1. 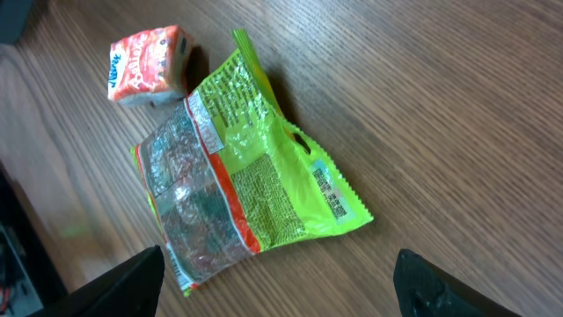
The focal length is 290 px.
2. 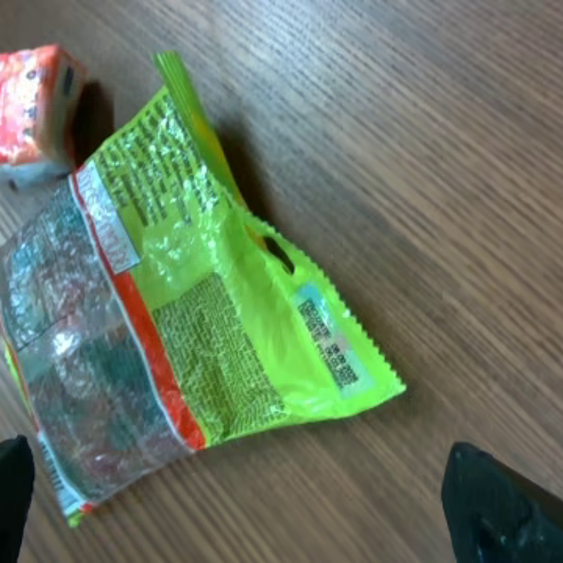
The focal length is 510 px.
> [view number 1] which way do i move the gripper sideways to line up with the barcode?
left
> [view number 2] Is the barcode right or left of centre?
left
